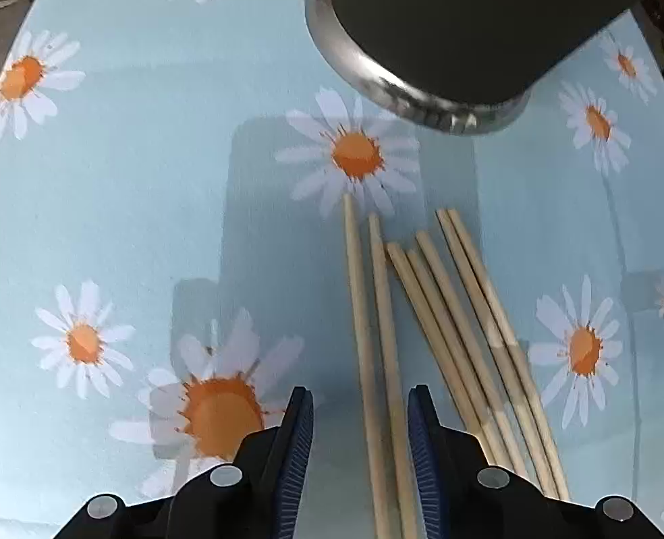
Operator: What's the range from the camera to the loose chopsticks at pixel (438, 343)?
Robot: 14.3 cm
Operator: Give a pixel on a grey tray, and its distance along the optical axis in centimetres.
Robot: grey tray not visible
